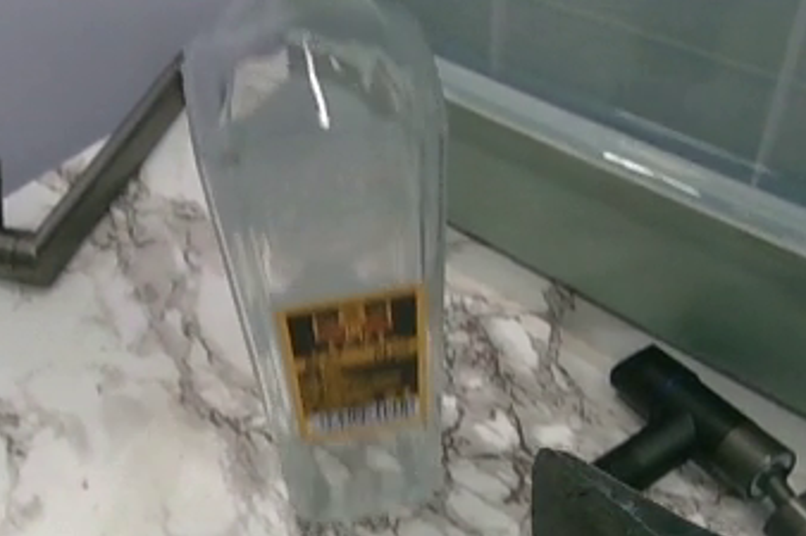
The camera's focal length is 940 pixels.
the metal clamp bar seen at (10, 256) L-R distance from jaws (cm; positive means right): -14.1
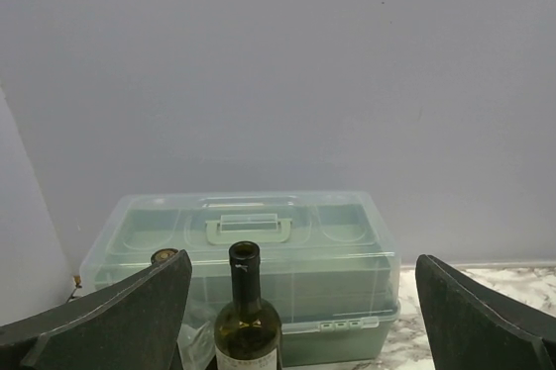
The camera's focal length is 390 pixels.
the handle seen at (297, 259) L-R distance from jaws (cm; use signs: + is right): -2.2
